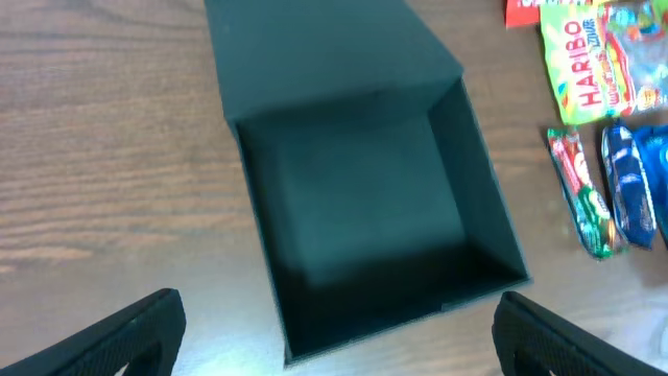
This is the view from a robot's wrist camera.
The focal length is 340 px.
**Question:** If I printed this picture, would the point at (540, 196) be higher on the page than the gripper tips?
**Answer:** yes

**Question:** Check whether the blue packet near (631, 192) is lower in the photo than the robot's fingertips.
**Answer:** no

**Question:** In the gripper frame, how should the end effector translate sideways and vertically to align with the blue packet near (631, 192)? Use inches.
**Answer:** 12.3 inches to the right; 3.5 inches down

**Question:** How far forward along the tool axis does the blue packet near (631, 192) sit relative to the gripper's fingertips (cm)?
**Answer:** ~24.6 centimetres

